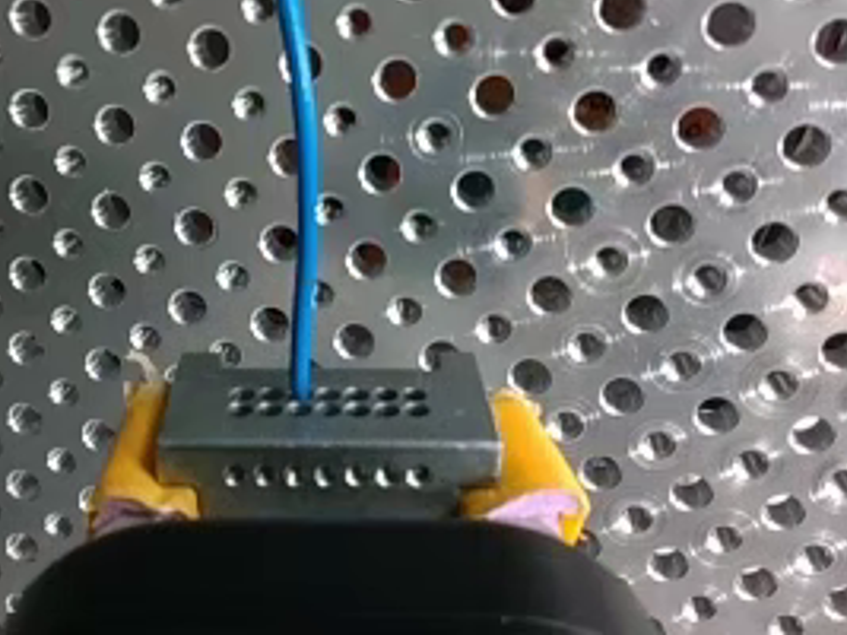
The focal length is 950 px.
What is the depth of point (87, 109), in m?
0.211
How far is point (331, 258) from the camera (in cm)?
21.3
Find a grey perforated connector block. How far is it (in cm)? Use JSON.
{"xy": [372, 452], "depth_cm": 11.2}
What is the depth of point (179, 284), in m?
0.223
